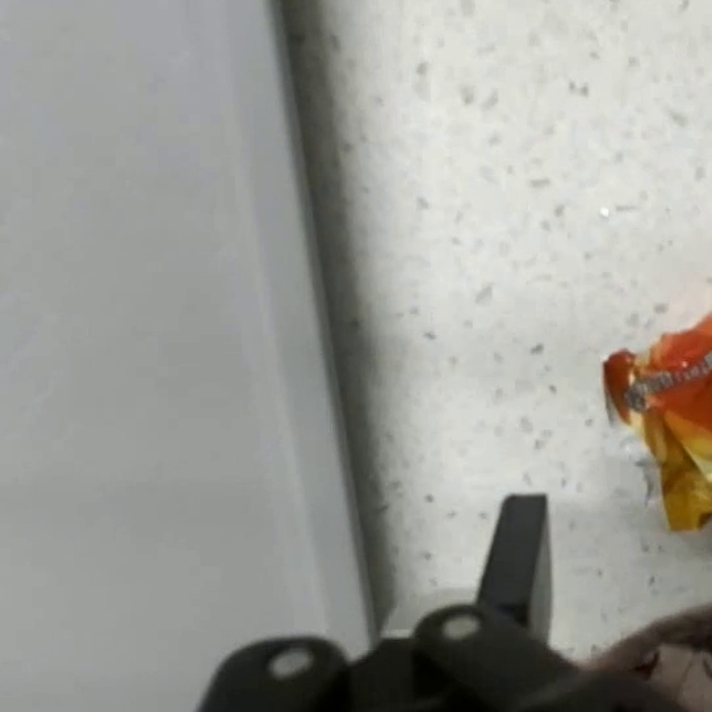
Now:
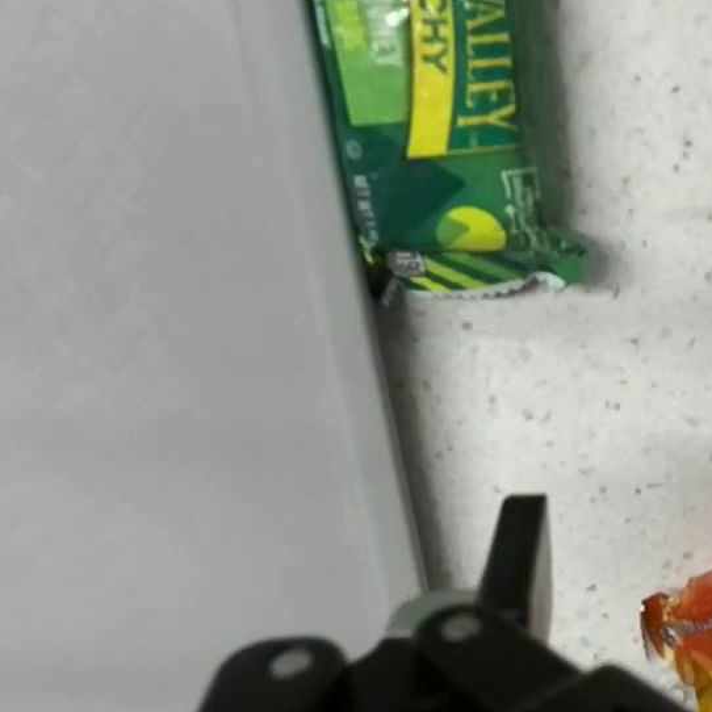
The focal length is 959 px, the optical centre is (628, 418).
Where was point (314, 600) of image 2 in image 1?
[173, 347]
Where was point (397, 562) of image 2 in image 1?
[287, 279]
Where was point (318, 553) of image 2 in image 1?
[180, 278]
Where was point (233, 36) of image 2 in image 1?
out of view
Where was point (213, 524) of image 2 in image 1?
[34, 228]
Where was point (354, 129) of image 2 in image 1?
out of view
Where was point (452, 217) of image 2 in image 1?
out of view
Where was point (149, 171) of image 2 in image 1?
out of view
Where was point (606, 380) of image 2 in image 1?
[572, 51]
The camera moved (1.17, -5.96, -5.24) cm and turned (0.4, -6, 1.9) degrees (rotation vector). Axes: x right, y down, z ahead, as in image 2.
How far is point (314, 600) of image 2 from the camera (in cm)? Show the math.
In image 1: (173, 347)
Lens distortion: small
Corrected for the turn = (173, 347) rotated by (-0.4, 6, -1.9) degrees = (289, 369)
Disparity in y = 369 - 600 = -231 px
Pixels from centre = 369 - 418 = -49 px
Depth = (focal length * move down - pixels from centre * move ahead) / disparity = (959 * (-5.96) - (-49) * (-5.24)) / (-231) = (-5715.64 - 256.76) / (-231) = -5972.4 / (-231) = 25.9 cm
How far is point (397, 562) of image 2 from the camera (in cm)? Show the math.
In image 1: (287, 279)
Lens distortion: small
Corrected for the turn = (287, 279) rotated by (-0.4, 6, -1.9) degrees = (393, 299)
Disparity in y = 299 - 562 = -263 px
Pixels from centre = 299 - 418 = -119 px
Depth = (focal length * move down - pixels from centre * move ahead) / disparity = (959 * (-5.96) - (-119) * (-5.24)) / (-263) = (-5715.64 - 623.56) / (-263) = -6339.2 / (-263) = 24.1 cm
